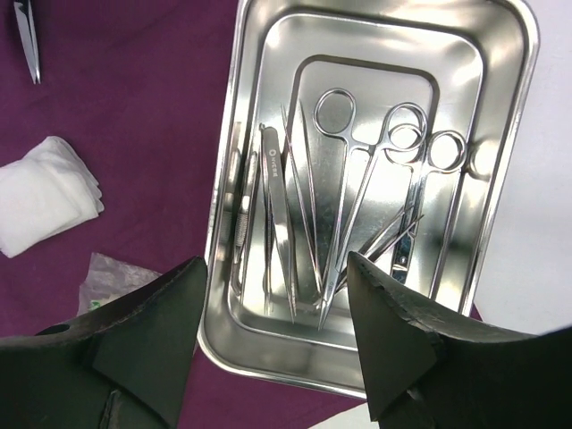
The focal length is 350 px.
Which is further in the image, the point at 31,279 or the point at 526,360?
the point at 31,279

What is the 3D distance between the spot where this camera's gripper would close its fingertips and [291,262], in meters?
0.102

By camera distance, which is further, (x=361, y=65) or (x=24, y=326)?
(x=24, y=326)

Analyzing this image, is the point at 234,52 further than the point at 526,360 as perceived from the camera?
Yes

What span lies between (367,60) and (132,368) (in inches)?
8.66

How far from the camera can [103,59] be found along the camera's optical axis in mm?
239

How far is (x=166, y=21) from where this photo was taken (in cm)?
23.3

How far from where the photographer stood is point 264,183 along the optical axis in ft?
0.798

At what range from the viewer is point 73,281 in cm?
26.4

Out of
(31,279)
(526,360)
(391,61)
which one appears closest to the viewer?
(526,360)

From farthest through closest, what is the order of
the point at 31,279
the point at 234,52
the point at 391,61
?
the point at 31,279 > the point at 391,61 > the point at 234,52

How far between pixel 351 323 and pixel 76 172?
22.2 cm

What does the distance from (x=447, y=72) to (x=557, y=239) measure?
13.6 cm

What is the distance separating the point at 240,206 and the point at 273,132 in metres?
0.055

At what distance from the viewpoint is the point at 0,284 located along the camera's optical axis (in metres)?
0.267

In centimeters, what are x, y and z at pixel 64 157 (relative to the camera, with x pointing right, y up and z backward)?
(-15.5, 4.1, -24.4)

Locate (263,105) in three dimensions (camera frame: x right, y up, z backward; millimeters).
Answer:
(-17, 75, -239)

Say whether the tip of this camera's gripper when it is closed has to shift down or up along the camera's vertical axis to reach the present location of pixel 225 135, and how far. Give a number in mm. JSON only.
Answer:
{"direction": "up", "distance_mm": 66}

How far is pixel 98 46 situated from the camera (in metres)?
0.239

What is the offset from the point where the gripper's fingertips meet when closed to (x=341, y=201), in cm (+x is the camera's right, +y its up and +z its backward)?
(4.2, 3.0, -9.1)

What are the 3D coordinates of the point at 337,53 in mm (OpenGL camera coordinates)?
(32, 107, -229)

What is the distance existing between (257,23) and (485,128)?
15.4cm

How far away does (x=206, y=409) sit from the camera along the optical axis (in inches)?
10.69

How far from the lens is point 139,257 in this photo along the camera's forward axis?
0.258 m

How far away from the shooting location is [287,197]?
24.6 cm

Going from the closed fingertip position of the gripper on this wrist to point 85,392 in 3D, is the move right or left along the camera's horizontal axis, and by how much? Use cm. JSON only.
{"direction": "left", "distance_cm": 3.0}

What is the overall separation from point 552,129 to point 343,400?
0.240 m
